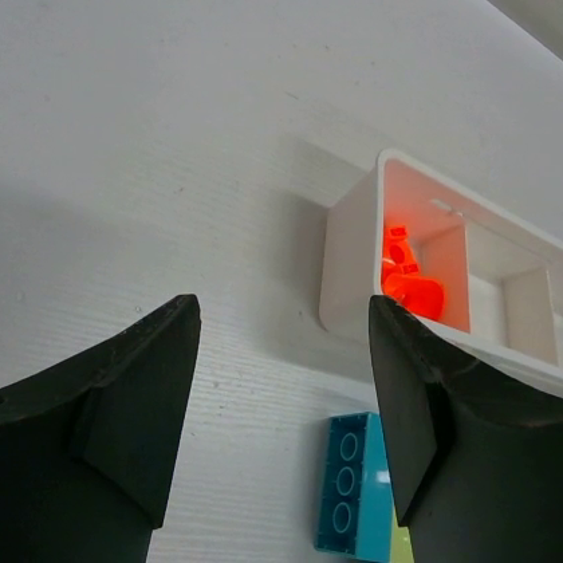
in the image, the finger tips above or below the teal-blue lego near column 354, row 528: Above.
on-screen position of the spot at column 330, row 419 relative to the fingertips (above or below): Below.
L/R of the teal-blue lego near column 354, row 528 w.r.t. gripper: Right.
